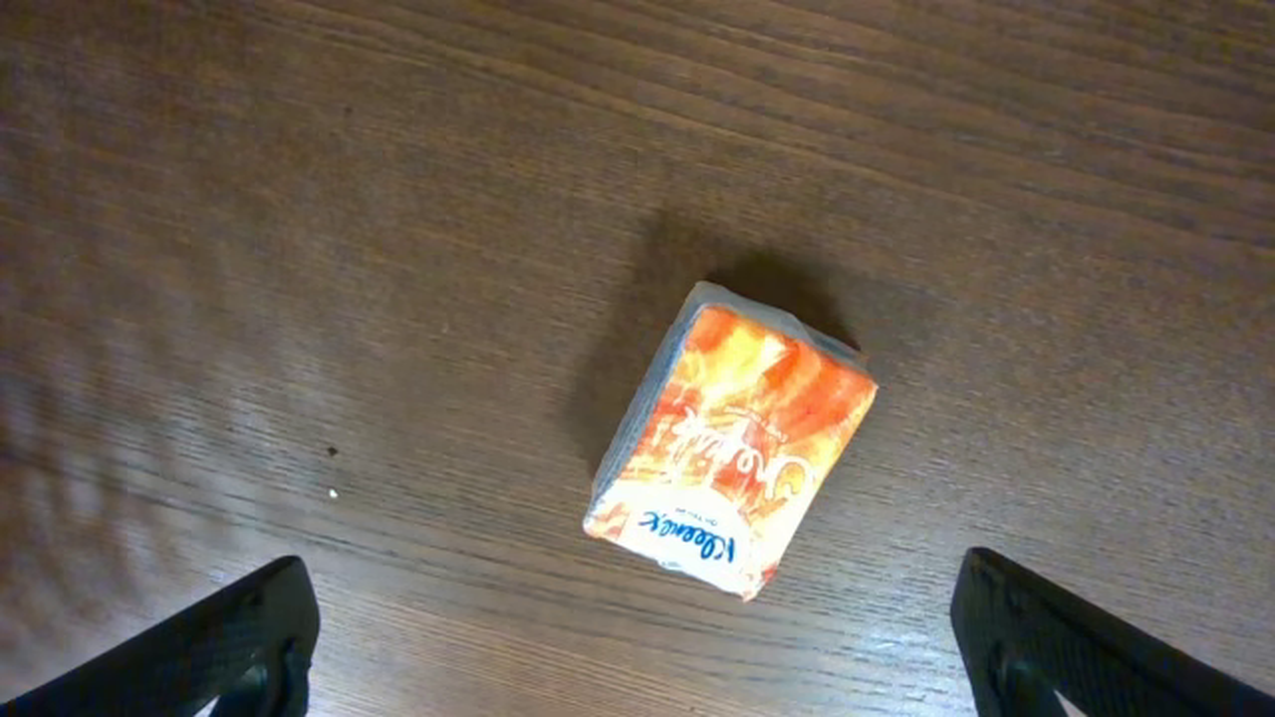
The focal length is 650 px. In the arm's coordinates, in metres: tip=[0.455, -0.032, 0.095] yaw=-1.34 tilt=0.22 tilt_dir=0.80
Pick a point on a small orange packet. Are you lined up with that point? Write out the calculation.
Small orange packet: at (750, 405)
Where the gripper would land: (670, 411)
Offset right in the picture ≈ 0.020 m
Offset up in the picture ≈ 0.001 m
Picture right, in the arm's axes = (cos(yaw), sin(yaw)) = (cos(-1.34), sin(-1.34)) = (0.229, -0.973)
Picture up, in the arm's axes = (-sin(yaw), cos(yaw)) = (0.973, 0.229)
Move = offset right · picture right + offset up · picture up = 0.020 · (0.229, -0.973) + 0.001 · (0.973, 0.229) = (0.006, -0.019) m
Target = tip + move = (0.455, -0.032) + (0.006, -0.019) = (0.461, -0.051) m
Distance to move = √(0.006² + (-0.019)²) = 0.01992 m
Lined up (within 0.02 m)? 0.01992 < 0.02, so yes
